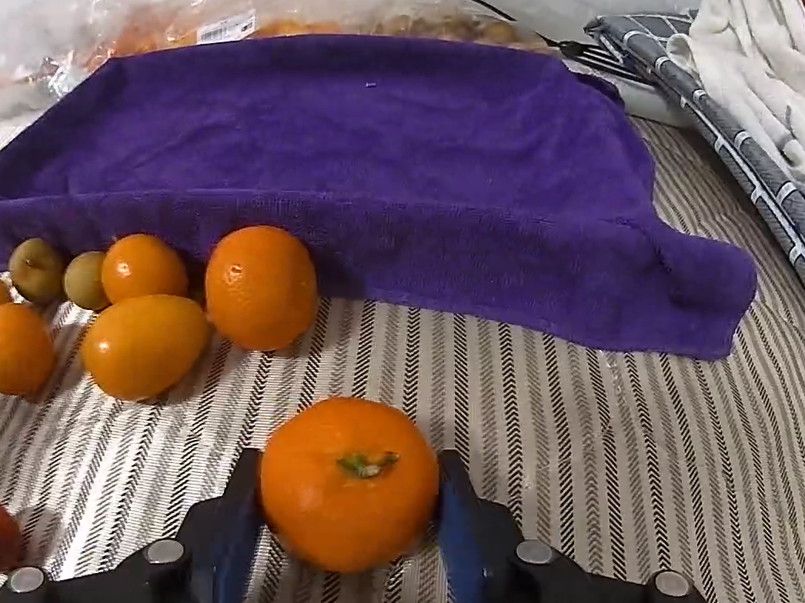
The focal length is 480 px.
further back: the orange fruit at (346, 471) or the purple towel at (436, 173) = purple towel
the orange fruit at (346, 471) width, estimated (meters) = 0.040
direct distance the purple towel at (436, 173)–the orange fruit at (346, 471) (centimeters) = 16.1
